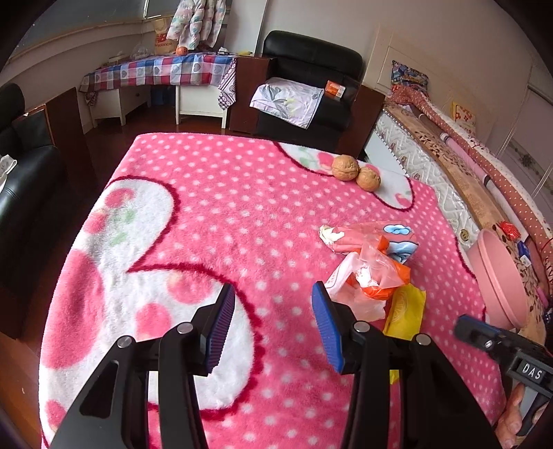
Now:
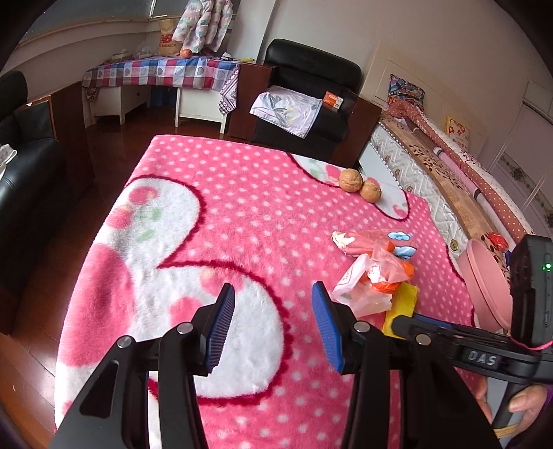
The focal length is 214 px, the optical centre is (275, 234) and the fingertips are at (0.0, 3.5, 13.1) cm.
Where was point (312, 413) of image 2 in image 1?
[284, 434]
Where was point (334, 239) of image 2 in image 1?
[321, 235]
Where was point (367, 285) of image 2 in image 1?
[357, 289]
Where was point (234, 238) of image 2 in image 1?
[207, 237]
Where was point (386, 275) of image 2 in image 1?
[378, 278]
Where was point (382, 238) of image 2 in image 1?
[375, 233]
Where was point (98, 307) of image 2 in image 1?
[72, 312]
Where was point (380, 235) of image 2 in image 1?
[374, 229]
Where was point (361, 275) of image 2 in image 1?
[347, 278]
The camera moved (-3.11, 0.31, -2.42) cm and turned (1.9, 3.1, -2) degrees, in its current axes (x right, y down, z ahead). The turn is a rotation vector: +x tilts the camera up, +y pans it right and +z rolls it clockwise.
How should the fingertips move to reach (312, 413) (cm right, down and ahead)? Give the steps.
Same point in image 1: (284, 434)
Lens distortion: too large to triangulate
Estimated depth: about 11.4 cm
Right of the camera: about 2.8 cm
Down from the camera: about 13.2 cm
Offset = (right, down, depth) - fingertips = (2.8, 13.2, 11.4) - (0.0, 3.5, 13.1) = (2.8, 9.7, -1.7) cm
If I closed now, would that point be between the fingertips? no
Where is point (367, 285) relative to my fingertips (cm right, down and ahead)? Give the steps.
Same point in image 1: (357, 289)
Lens distortion: too large to triangulate
Estimated depth: about 17.3 cm
Right of the camera: about 8.2 cm
Down from the camera: about 4.5 cm
Offset = (right, down, depth) - fingertips = (8.2, 4.5, 17.3) - (0.0, 3.5, 13.1) = (8.2, 1.0, 4.2) cm
If I closed now, would that point be between the fingertips? no
